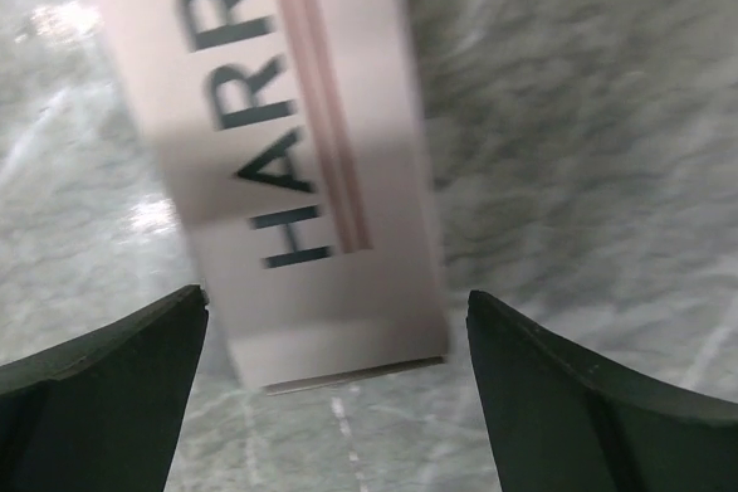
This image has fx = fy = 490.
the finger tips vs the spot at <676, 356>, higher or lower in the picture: higher
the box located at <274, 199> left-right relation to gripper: left
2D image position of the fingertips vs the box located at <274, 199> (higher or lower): lower
